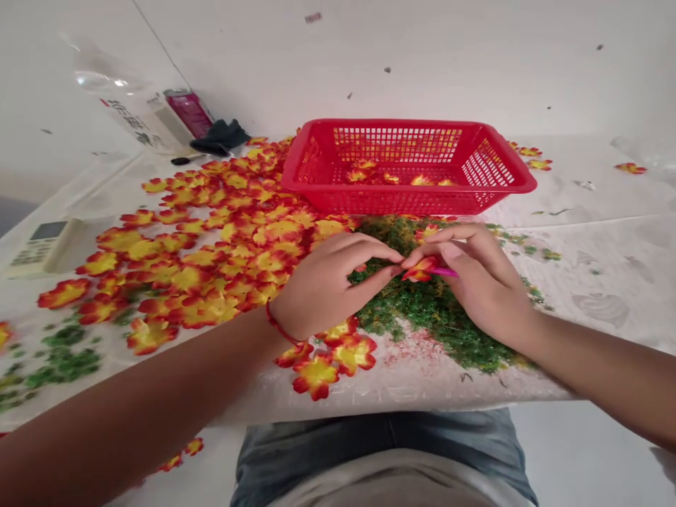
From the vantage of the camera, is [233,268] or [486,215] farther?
[486,215]

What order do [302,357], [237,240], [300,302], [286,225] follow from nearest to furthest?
[300,302] < [302,357] < [286,225] < [237,240]

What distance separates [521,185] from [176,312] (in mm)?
487

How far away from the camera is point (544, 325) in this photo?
167 millimetres

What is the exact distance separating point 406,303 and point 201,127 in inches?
24.76

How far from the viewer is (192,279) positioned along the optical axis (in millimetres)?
310

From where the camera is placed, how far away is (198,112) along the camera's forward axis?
48.7 centimetres

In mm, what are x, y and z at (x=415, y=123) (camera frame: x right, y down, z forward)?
(142, -316, 386)

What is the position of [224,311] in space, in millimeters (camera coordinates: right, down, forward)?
(-135, 93, 292)

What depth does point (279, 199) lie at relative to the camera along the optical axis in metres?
0.36

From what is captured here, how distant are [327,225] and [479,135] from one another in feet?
1.19

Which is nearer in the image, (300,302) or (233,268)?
(300,302)

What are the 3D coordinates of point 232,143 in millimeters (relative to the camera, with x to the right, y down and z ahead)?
(-232, -329, 531)

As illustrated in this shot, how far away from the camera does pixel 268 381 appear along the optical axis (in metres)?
0.24

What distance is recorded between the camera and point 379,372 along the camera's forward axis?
0.23 meters

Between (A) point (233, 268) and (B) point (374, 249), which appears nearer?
(B) point (374, 249)

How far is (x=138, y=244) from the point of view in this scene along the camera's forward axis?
36.8 cm

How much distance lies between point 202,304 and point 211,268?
64 mm

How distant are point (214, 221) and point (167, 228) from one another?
6.7 centimetres

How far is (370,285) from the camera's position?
0.699 ft

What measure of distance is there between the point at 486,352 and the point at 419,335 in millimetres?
75

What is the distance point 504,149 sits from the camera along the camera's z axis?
30.7 cm

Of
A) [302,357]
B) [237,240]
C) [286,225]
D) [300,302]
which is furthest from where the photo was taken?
[237,240]
